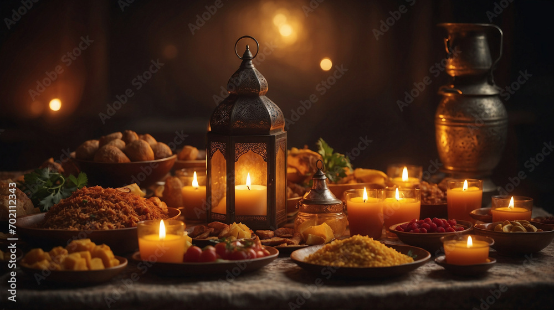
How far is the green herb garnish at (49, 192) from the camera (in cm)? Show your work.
Edges: (34, 205), (84, 172)
Physical size: about 30.2 cm
Size in pixels = sqrt((84 - 34)^2 + (205 - 172)^2) = 60 px
Focal length: about 530 px
Distance = focal length * physical size / size in pixels = 530 * 30.2 / 60 = 266.8 cm
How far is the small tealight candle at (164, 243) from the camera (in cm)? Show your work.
Edges: (138, 241), (186, 241)
Physical size: about 17.9 cm
Size in pixels = 186 - 138 = 48 px
Distance = focal length * physical size / size in pixels = 530 * 17.9 / 48 = 197.6 cm
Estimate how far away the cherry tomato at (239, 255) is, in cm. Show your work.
Edges: (229, 257), (248, 255)
Physical size: about 7.0 cm
Size in pixels = sqrt((248 - 229)^2 + (257 - 255)^2) = 19 px
Distance = focal length * physical size / size in pixels = 530 * 7.0 / 19 = 195.3 cm
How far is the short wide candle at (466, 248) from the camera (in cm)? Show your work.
Edges: (444, 251), (489, 247)
Physical size: about 16.9 cm
Size in pixels = sqrt((489 - 444)^2 + (251 - 247)^2) = 45 px
Distance = focal length * physical size / size in pixels = 530 * 16.9 / 45 = 199.0 cm
